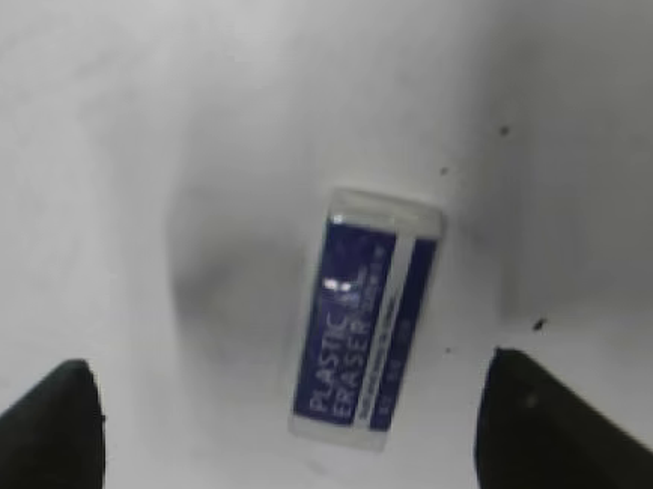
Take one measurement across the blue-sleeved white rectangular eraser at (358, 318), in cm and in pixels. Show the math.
Real span: about 1.9 cm
Endpoints: (310, 309), (414, 330)
Apparent span = sqrt((414 - 310)^2 + (330 - 309)^2) = 106 px
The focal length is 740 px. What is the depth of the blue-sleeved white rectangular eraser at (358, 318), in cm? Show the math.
Distance = focal length * real span / apparent span = 740 * 1.9 / 106 = 13.3 cm
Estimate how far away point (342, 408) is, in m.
0.140
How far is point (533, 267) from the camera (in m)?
0.135
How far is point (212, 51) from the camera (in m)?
0.122
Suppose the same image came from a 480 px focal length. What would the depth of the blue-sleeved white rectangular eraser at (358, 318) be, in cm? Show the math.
Distance = focal length * real span / apparent span = 480 * 1.9 / 106 = 8.6 cm
